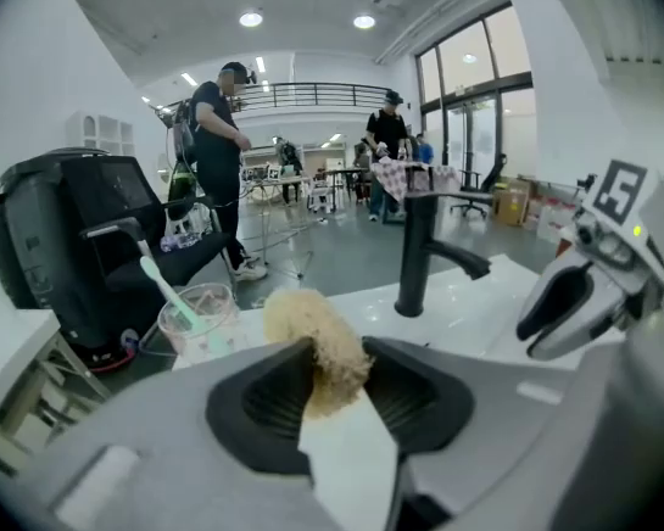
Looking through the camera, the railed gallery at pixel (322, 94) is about 14 ft away.
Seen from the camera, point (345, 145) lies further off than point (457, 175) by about 11 ft.
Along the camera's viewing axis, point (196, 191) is 3 ft out.
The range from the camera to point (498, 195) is 8 ft.
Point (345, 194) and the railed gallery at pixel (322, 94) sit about 12 ft from each other.
